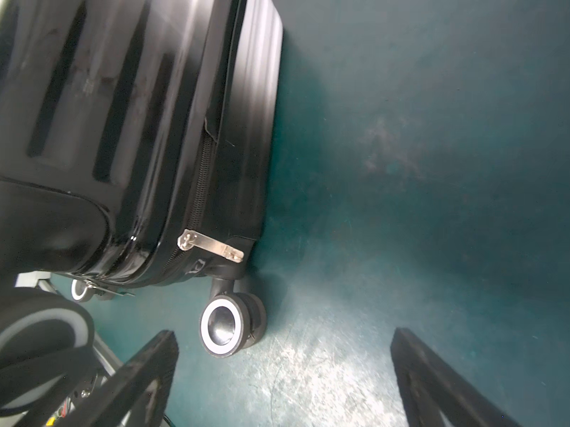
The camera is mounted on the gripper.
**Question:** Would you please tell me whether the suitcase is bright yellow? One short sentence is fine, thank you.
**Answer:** No, the suitcase is black.

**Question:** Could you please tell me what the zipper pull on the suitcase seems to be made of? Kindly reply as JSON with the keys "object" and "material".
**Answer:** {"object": "zipper pull", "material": "metal"}

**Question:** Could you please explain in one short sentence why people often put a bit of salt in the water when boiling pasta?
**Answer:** People salt pasta water to season the pasta as it cooks.

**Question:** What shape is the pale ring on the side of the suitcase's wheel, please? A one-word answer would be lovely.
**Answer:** Circular

**Question:** Give me the range from the camera to the surface at (132, 329). (in m)
**Answer:** I'd estimate 0.372 metres.

**Question:** Is the surface at (139, 310) or the black corner wheel at (223, 326) the nearer one?
**Answer:** Going with the black corner wheel at (223, 326).

**Question:** Find the distance between the surface at (274, 364) and the camera. (in m)
**Answer:** I'd say 0.254 metres.

